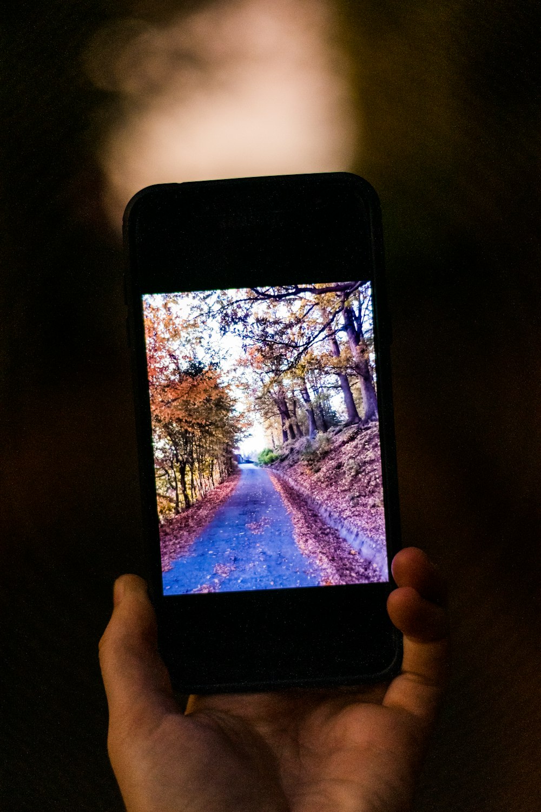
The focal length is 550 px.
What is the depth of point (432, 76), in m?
0.203
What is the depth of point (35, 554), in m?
0.204
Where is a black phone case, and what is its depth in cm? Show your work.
Position in the image: (254, 611)
Endpoints: (222, 181), (282, 685)
Span in pixels = √((282 − 222)² + (685 − 181)²) = 508 px
Real span ≈ 14.5 cm
Depth = focal length × real span / span in pixels = 550 × 14.5 / 508 = 15.7 cm
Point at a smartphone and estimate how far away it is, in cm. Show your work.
Position in the image: (266, 428)
Endpoints: (250, 180), (282, 688)
Span in pixels = √((282 − 250)² + (688 − 180)²) = 509 px
Real span ≈ 15.0 cm
Depth = focal length × real span / span in pixels = 550 × 15.0 / 509 = 16.2 cm
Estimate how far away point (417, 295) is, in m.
0.202
